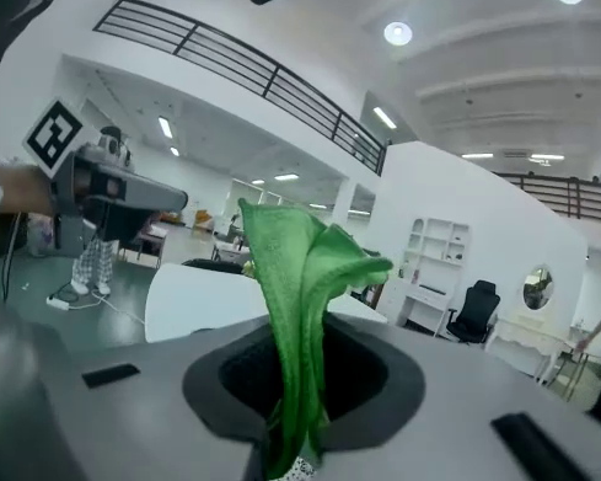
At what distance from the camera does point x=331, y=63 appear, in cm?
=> 282
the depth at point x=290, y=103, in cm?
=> 261
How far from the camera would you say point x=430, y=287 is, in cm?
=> 255
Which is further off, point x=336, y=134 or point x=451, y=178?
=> point x=336, y=134
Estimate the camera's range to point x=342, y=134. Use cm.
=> 344
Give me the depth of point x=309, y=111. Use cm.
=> 291
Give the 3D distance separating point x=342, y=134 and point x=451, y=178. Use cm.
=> 230
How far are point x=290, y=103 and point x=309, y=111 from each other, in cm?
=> 45
